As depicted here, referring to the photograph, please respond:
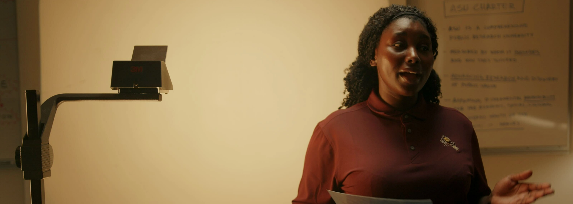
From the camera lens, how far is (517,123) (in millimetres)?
1716

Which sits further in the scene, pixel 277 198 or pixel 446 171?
pixel 277 198

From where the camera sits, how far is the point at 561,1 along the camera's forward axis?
169cm

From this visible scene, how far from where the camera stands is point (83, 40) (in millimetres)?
1477

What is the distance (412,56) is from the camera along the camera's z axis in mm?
965

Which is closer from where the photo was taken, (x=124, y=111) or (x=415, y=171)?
(x=415, y=171)

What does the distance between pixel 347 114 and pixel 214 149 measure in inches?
28.4

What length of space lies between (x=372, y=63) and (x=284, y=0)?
64 centimetres

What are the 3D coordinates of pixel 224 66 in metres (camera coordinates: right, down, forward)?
(-0.29, -0.17, 1.52)

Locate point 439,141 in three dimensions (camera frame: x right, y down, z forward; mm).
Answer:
(484, 124, 1021)

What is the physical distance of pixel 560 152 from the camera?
1.76m

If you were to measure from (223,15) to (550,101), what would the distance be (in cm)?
176

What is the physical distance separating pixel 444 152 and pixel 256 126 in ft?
2.72

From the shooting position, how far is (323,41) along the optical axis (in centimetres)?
154

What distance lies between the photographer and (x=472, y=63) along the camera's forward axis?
1.67 metres

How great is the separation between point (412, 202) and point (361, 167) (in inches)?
6.7

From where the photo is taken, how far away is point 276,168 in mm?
1550

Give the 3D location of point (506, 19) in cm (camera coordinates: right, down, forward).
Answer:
(114, -43, 167)

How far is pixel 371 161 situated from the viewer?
38.2 inches

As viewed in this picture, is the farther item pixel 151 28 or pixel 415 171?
pixel 151 28

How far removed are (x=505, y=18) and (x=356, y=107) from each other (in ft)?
3.76
